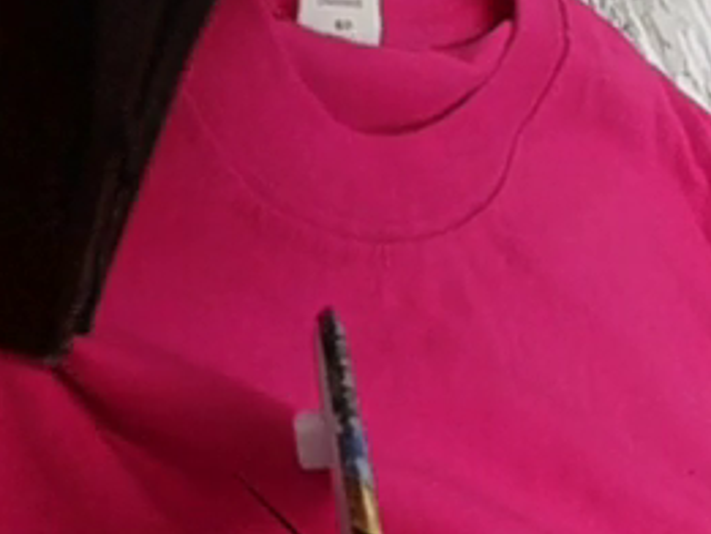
The spot at x=641, y=374 vs the spot at x=36, y=134: is the first one nearer the camera? Reply YES or NO.

NO

Do you think the spot at x=129, y=341 or the spot at x=627, y=491 is closer to the camera?

The spot at x=129, y=341

Is the spot at x=450, y=322 less than 8 cm out from the lens? Reply YES or NO.

NO

Tell me the distance from the camera to the spot at x=205, y=486. Answer in cm. No need to be exact.

Approximately 13 cm

